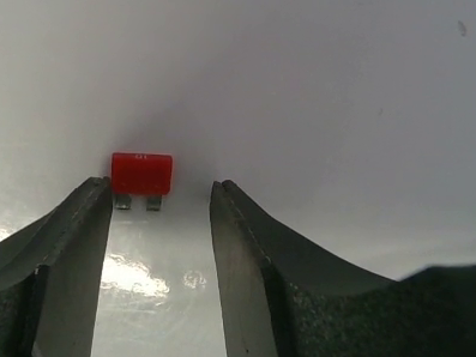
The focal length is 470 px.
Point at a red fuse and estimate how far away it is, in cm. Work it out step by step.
Position in the image: (139, 174)
Edge pixels: (112, 180), (171, 183)
Apparent size = sqrt((171 - 112)**2 + (183 - 180)**2) = 59 px
Physical size ~ 1.8 cm
Distance = focal length * physical size / apparent size = 470 * 1.8 / 59 = 14.3 cm
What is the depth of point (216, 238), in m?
0.135
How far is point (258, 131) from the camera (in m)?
0.149
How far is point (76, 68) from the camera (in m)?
0.141
